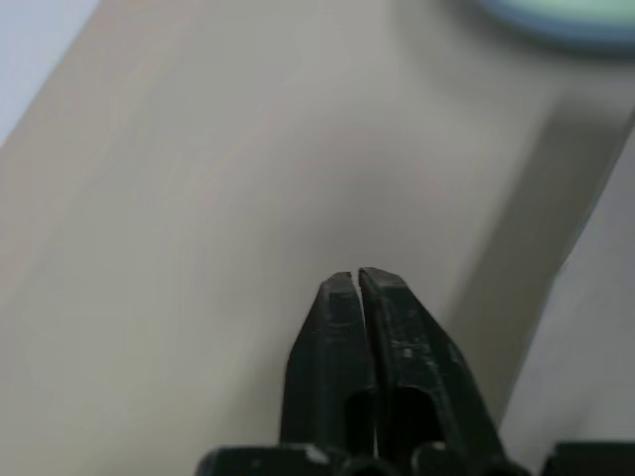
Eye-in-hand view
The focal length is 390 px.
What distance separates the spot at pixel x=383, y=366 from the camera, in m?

Depth: 0.07 metres.

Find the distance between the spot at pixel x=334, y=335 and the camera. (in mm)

Depth: 70 millimetres.

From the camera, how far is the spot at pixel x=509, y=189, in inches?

Maybe 6 inches.

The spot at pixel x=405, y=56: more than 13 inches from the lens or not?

No

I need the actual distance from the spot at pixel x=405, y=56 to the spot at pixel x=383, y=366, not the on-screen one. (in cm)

approx 16 centimetres

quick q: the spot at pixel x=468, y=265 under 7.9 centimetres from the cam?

No

